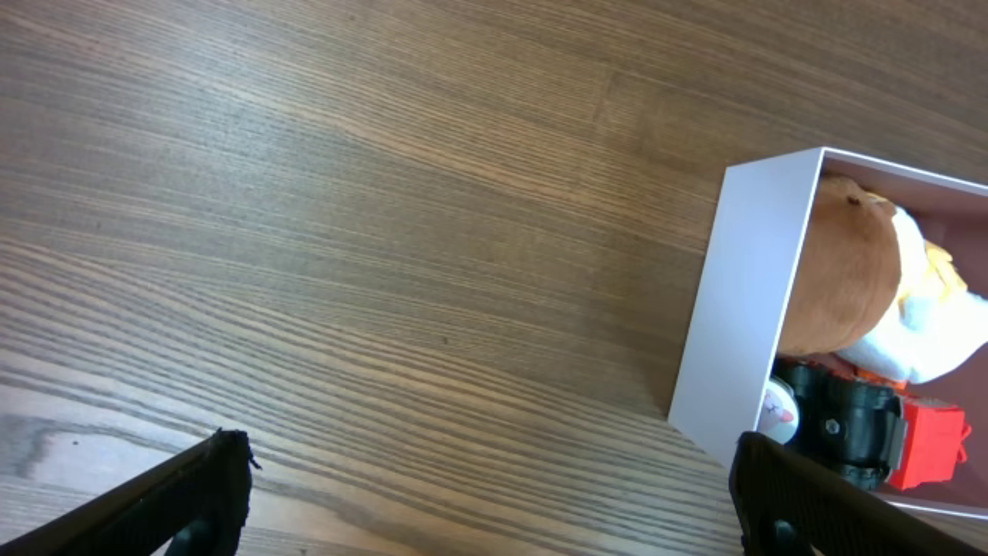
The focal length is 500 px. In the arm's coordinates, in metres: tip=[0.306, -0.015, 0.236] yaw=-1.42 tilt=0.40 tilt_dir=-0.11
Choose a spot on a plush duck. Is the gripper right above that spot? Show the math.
Plush duck: pixel (928, 334)
Where the gripper would land: (454, 302)
Offset right in the image: about 0.293 m
Offset up in the image: about -0.014 m
Image right, in the arm's axes = (cos(yaw), sin(yaw)) = (cos(-1.42), sin(-1.42)) = (0.150, -0.989)
Image up, in the arm's axes = (-sin(yaw), cos(yaw)) = (0.989, 0.150)
Move = offset right * image right + offset up * image up = 0.293 * (0.150, -0.989) + (-0.014) * (0.989, 0.150) = (0.030, -0.292) m
New position = tip + move = (0.306, -0.015) + (0.030, -0.292) = (0.336, -0.307) m
Length of the move = sqrt(0.030^2 + (-0.292)^2) = 0.294 m
Lined up (within 0.02 m)? 0.294 >= 0.02, so no
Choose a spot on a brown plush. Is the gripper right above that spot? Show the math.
Brown plush: pixel (849, 272)
Where the gripper would land: (454, 302)
Offset right in the image: about 0.219 m
Offset up in the image: about 0.025 m
Image right, in the arm's axes = (cos(yaw), sin(yaw)) = (cos(-1.42), sin(-1.42)) = (0.150, -0.989)
Image up, in the arm's axes = (-sin(yaw), cos(yaw)) = (0.989, 0.150)
Move = offset right * image right + offset up * image up = 0.219 * (0.150, -0.989) + 0.025 * (0.989, 0.150) = (0.058, -0.213) m
New position = tip + move = (0.306, -0.015) + (0.058, -0.213) = (0.364, -0.228) m
Length of the move = sqrt(0.058^2 + (-0.213)^2) = 0.221 m
Lined up (within 0.02 m)? 0.221 >= 0.02, so no
